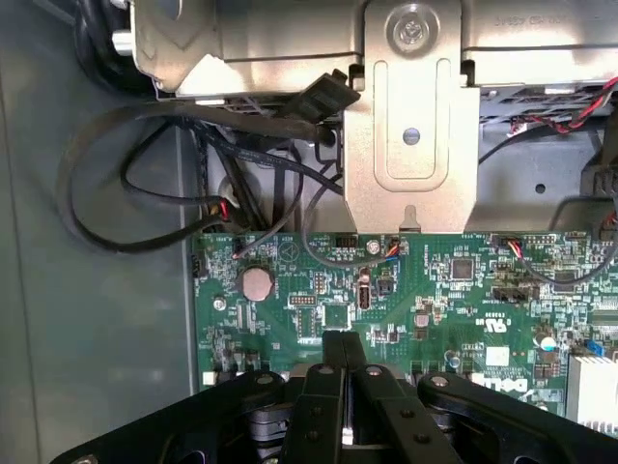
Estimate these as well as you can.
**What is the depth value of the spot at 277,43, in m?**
roughly 0.138 m

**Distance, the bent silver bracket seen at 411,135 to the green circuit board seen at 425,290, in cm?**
roughly 11.5 cm

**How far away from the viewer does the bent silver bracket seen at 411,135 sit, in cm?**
roughly 13.6 cm

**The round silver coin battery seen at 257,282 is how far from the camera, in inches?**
roughly 9.0 in

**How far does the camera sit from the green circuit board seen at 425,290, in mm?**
roughly 224 mm

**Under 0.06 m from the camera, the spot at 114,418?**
no

